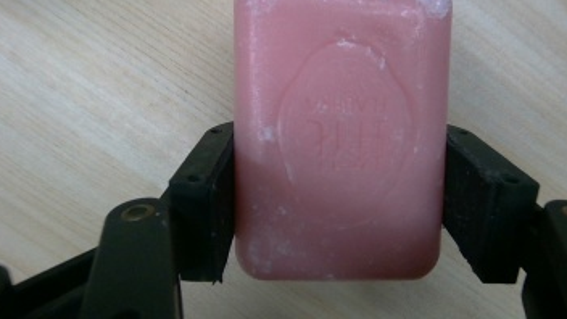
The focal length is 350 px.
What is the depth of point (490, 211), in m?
0.070
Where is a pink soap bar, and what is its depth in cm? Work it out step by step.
Location: (343, 33)
Opposite edges: (235, 124), (445, 124)
Apparent size = 445 - 235 = 210 px
True size ≈ 4.9 cm
Distance = focal length × true size / apparent size = 350 × 4.9 / 210 = 8.2 cm
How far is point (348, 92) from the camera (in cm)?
7.8
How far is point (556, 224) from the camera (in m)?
0.062
